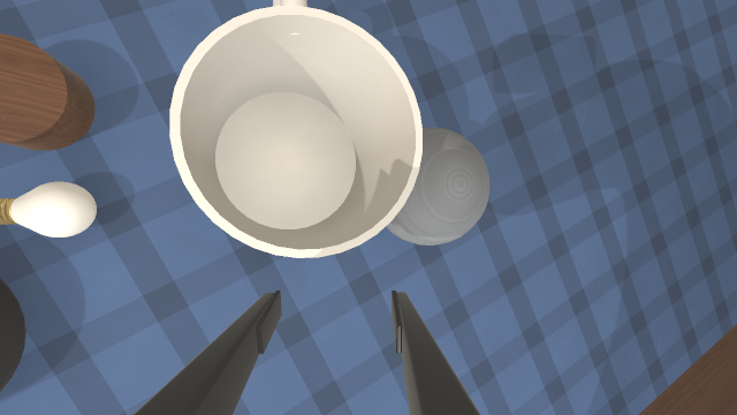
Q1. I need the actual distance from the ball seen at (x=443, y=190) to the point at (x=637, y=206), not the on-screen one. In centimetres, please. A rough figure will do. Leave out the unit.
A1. 24

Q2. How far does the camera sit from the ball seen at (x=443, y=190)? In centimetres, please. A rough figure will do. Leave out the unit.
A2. 16

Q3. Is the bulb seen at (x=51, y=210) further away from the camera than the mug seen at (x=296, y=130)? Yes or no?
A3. No.

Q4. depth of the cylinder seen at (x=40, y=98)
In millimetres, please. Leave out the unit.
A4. 146

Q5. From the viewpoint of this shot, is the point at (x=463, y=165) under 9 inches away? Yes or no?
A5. Yes.

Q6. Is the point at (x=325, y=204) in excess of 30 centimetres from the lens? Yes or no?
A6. No.

